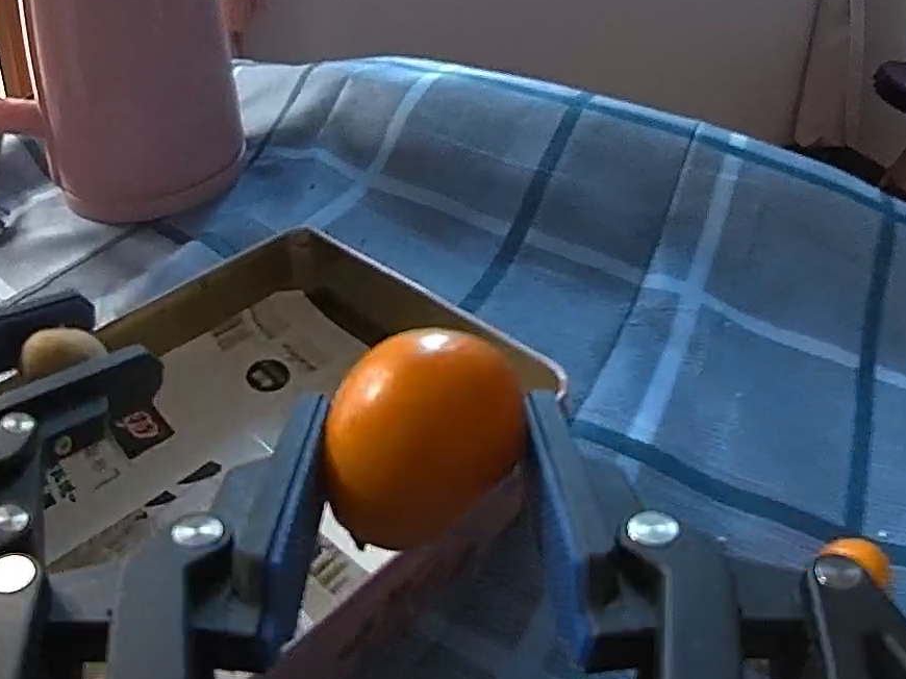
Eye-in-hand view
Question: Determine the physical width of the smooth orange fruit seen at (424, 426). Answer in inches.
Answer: 1.5

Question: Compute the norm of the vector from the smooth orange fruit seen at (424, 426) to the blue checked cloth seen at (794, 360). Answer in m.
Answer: 0.254

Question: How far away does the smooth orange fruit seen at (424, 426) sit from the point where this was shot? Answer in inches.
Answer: 3.8

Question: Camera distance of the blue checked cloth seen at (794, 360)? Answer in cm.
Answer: 27.0

